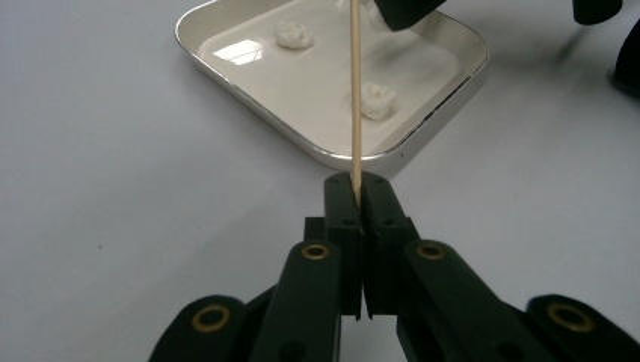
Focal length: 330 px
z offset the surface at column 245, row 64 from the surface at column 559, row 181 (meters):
0.026
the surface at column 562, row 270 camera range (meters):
0.144
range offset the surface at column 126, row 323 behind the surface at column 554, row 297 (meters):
0.058
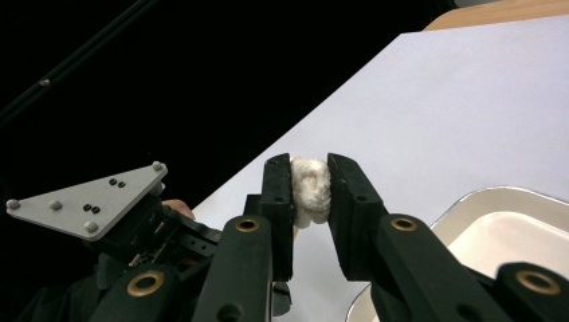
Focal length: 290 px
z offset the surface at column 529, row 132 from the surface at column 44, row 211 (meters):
0.071
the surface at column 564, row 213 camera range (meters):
0.159
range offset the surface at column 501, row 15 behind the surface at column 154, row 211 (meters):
0.207
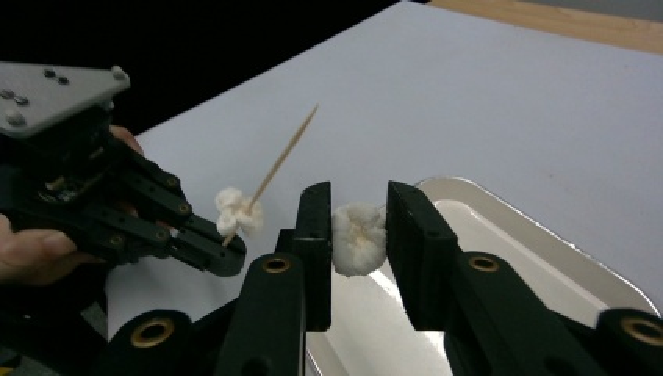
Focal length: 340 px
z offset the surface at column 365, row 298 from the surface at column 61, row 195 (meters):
0.044
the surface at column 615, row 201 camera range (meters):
0.217
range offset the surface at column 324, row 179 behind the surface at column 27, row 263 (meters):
0.133
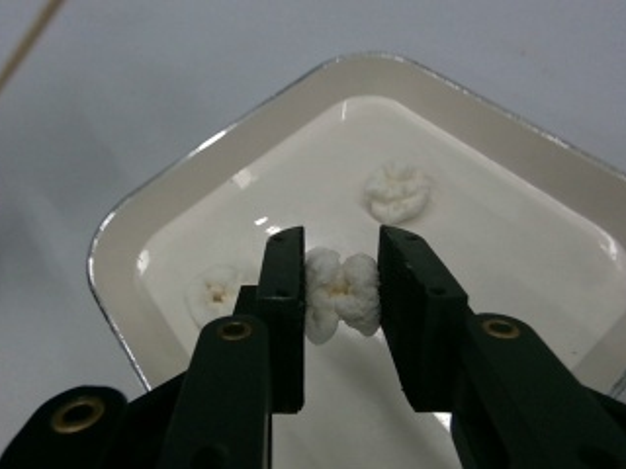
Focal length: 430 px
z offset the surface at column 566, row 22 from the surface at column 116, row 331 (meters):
0.070
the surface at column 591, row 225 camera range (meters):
0.142
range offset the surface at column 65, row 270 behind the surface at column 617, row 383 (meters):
0.070
